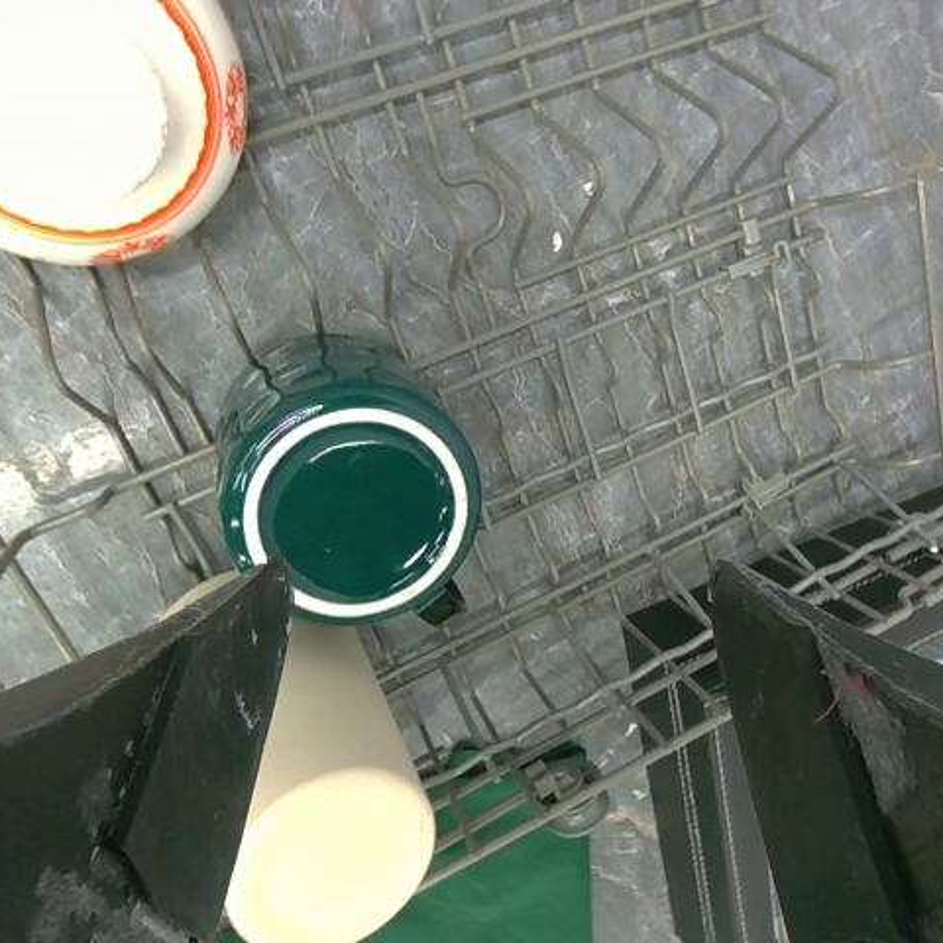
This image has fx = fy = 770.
<question>Please determine the vector pointing from the gripper's fingertips to the dark green mug, with components in metres along the camera axes (x right, y up, z backward).</question>
<answer>(-0.047, 0.021, -0.085)</answer>
<question>What would the camera-frame (x right, y up, z backward) coordinates of the beige tumbler be, in metres, if you shifted the origin to the gripper's fingertips?</question>
<answer>(-0.046, -0.084, -0.064)</answer>
